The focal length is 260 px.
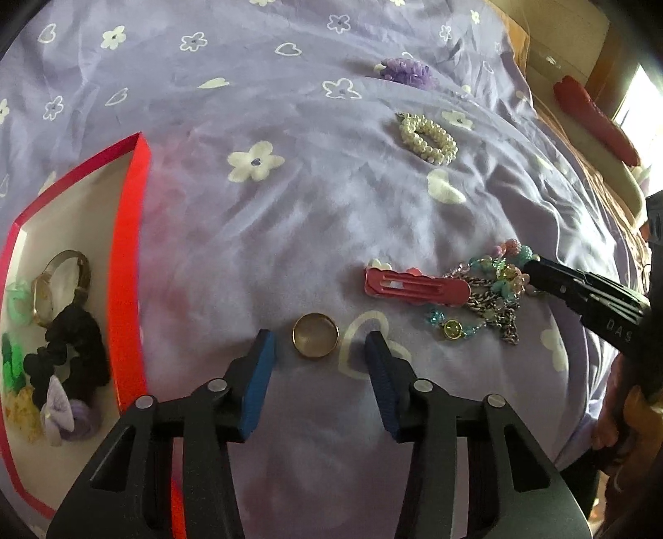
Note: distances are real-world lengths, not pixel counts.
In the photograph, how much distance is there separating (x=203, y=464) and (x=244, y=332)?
77 mm

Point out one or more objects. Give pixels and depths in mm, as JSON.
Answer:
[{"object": "red box", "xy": [129, 265], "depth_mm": 115}, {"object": "purple sheet", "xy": [290, 228], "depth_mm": 147}]

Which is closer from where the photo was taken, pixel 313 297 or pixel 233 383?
pixel 233 383

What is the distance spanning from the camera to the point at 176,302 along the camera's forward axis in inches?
4.82

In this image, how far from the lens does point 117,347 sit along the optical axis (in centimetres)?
8.3

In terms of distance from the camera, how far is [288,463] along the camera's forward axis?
8.8 centimetres

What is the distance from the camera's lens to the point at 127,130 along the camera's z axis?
7.02 inches

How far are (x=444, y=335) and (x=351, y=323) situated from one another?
0.052m

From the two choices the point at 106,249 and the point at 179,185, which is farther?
the point at 179,185

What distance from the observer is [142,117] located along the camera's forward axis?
184 mm

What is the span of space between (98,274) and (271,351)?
0.131 meters

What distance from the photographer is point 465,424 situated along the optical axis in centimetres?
6.0

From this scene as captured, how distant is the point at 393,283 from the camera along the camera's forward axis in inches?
5.20

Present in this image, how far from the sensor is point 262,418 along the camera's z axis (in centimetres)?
9.9

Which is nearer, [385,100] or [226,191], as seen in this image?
[226,191]

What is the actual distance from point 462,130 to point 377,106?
99 millimetres

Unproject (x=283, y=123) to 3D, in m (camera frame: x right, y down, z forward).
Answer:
(-0.030, -0.124, 0.186)

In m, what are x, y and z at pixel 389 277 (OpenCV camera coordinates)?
(0.036, 0.002, 0.131)
